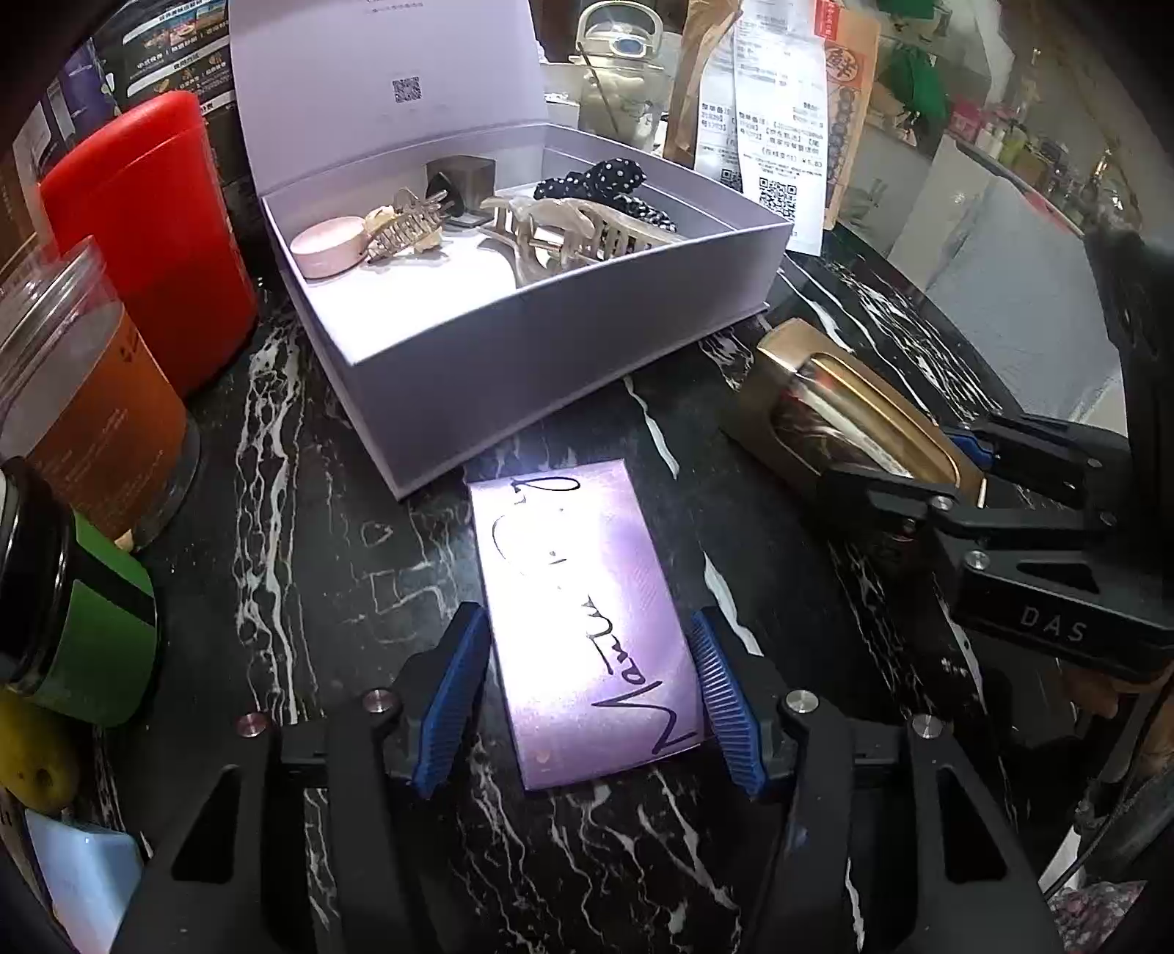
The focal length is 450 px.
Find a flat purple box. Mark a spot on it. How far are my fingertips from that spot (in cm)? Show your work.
Where the fingertips would meet: at (583, 614), depth ≈ 13.1 cm
Flat purple box: at (580, 588), depth ≈ 11.6 cm
Ahead = object depth − fingertip depth = 11.6 − 13.1 = -1.5 cm
Right of the fingertips ≈ -0.1 cm
Down from the fingertips ≈ -1.1 cm
Total distance = √(ahead² + right² + down²) = √((-1.5)² + (-0.1)² + (-1.1)²) = 1.9 cm
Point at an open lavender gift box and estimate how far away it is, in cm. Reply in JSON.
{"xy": [551, 353], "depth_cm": 14.5}
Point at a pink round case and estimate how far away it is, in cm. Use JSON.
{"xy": [327, 246], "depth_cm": 19.3}
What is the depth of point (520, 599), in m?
0.113
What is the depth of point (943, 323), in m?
0.281
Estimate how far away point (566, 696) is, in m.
0.101
